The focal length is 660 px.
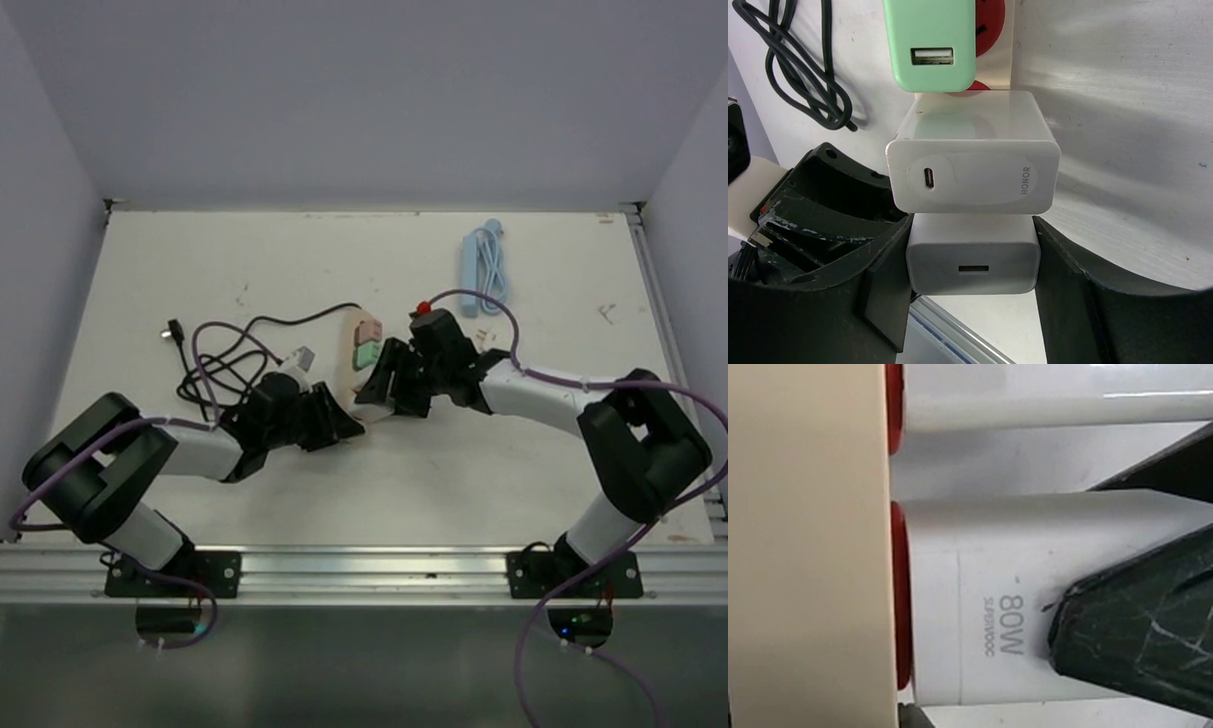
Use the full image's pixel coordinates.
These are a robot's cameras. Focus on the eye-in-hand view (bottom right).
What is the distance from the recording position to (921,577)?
107mm

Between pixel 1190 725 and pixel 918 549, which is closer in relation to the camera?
pixel 918 549

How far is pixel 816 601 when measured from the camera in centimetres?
10.2

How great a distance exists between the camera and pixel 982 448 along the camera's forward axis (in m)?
0.21

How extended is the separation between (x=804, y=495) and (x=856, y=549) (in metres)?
0.01

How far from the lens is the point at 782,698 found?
0.10 metres

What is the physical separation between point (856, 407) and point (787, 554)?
0.081 feet

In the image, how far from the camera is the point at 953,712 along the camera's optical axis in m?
0.21

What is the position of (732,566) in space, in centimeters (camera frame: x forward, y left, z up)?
(9.8, 3.7, -0.3)

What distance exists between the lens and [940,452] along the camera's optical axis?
0.19 m

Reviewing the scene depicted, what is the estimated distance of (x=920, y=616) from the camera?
10.7cm

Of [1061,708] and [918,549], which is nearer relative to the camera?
[918,549]

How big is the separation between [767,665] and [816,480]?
31 millimetres

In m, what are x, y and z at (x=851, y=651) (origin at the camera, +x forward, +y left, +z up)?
(0.104, 0.019, -0.017)

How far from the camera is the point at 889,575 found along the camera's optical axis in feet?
0.34

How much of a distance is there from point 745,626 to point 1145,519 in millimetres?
67
